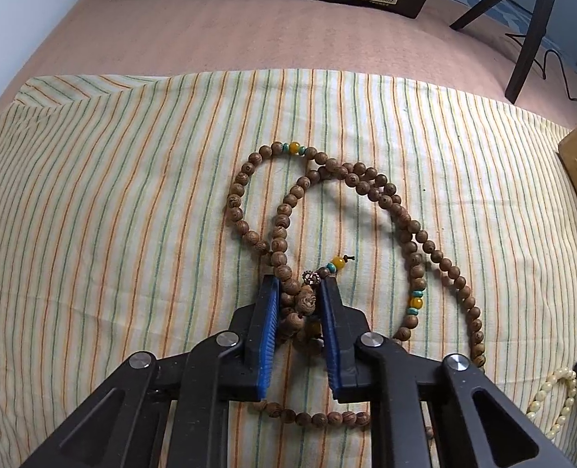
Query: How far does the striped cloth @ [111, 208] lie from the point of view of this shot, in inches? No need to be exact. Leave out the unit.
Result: 5
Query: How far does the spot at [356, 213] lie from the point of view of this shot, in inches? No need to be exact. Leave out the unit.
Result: 5
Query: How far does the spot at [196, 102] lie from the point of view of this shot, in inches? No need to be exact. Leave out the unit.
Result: 6
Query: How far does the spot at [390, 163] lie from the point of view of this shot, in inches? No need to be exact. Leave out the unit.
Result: 6
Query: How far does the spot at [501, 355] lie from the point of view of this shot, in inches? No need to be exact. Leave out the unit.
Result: 5
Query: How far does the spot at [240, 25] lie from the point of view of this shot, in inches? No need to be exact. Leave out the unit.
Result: 8
